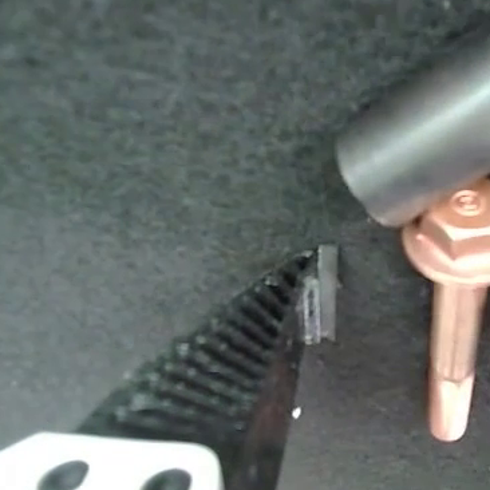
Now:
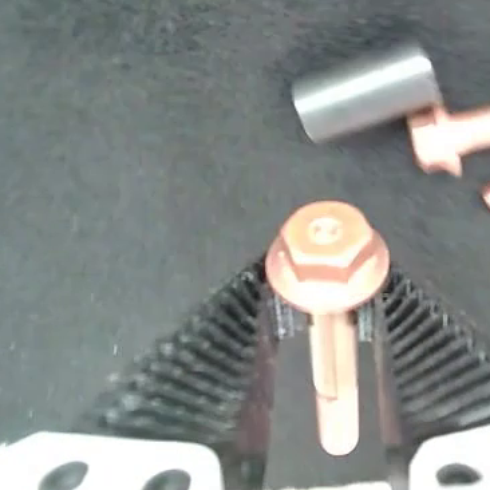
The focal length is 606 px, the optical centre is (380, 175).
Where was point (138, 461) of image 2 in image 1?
on the gripper
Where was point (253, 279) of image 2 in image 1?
on the gripper
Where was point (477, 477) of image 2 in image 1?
on the gripper
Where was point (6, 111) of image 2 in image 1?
out of view
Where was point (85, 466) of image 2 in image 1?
on the gripper
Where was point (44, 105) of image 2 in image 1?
out of view
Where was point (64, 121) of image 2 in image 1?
out of view
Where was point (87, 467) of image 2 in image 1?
on the gripper
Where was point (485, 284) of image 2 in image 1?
out of view
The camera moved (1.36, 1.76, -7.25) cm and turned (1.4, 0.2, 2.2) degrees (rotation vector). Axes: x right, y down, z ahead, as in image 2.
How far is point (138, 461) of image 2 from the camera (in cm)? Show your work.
Match in image 1: it moves with the camera, so can't triangulate
Depth by eye ≈ 7.2 cm
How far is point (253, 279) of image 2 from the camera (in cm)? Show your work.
Match in image 1: it moves with the camera, so can't triangulate
Depth by eye ≈ 11.4 cm
